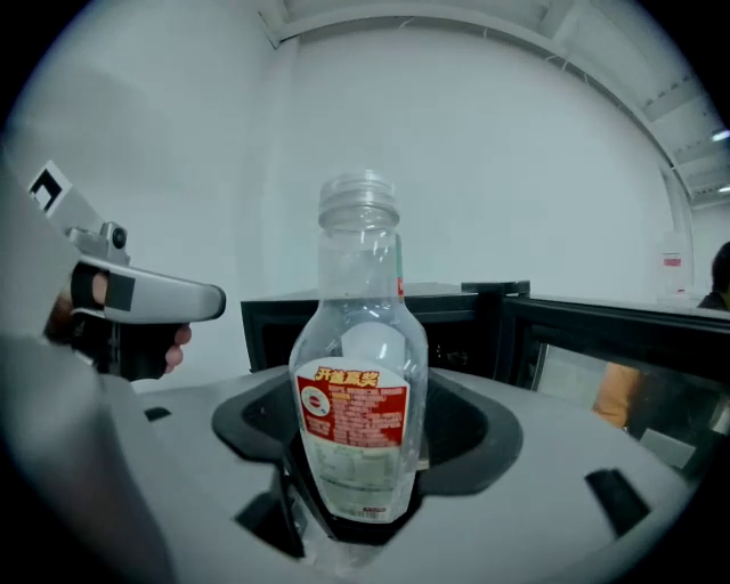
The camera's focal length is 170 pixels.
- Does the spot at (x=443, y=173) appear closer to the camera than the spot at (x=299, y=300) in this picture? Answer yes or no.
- No.
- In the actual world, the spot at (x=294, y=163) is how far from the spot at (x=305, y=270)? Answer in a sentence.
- The real-world distance between the spot at (x=294, y=163) and the spot at (x=305, y=270) is approximately 42.0 centimeters.
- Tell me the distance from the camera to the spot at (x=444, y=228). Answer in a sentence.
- Along the camera's viewing axis, the spot at (x=444, y=228) is 50.7 centimeters out.
